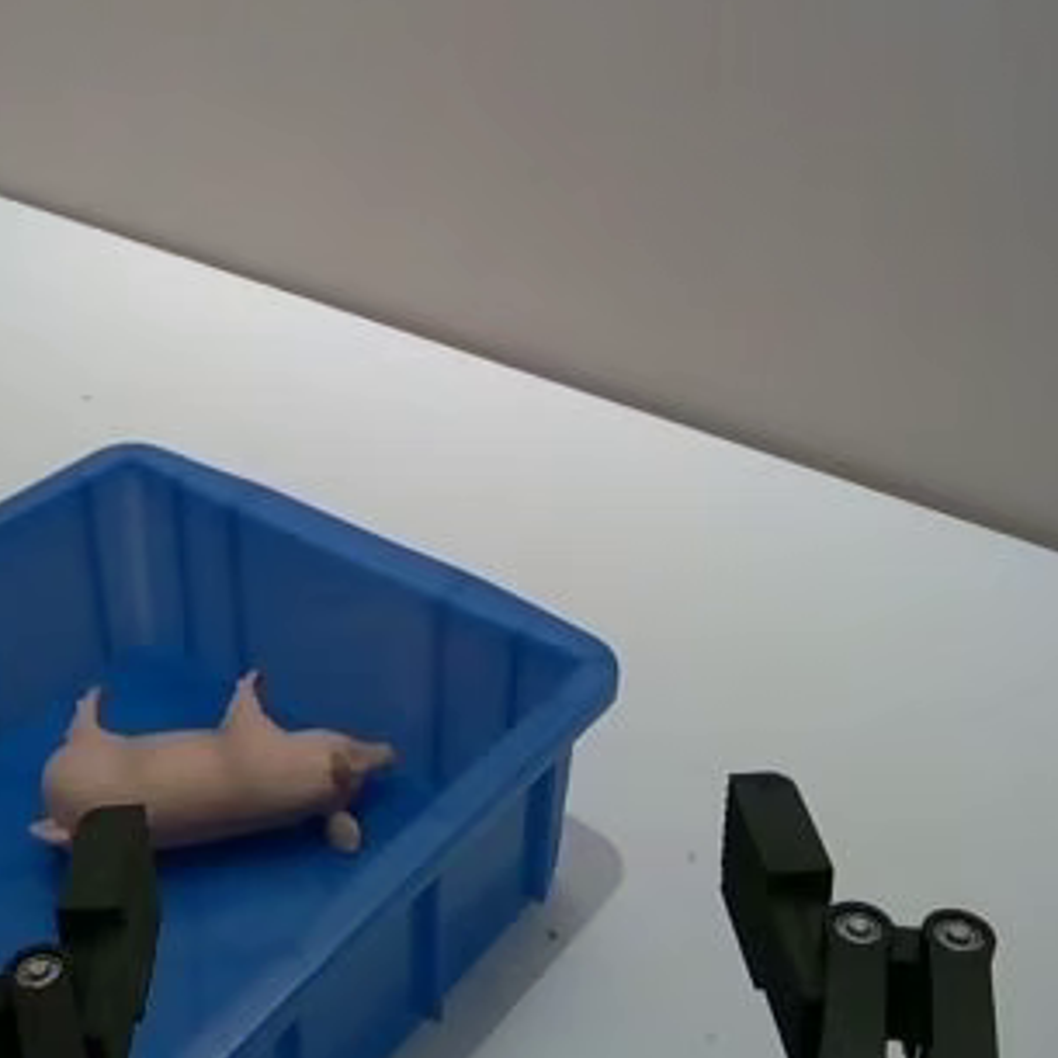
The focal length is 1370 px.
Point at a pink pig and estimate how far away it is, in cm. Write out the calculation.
Location: (248, 775)
Edge pixels: (55, 755), (384, 763)
Size in pixels = √((384 - 55)² + (763 - 755)²) = 329 px
Actual size ≈ 8.8 cm
Distance = focal length × actual size / size in pixels = 1370 × 8.8 / 329 = 36.6 cm
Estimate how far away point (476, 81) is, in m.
0.575
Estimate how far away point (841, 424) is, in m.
0.542
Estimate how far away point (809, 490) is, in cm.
53.2
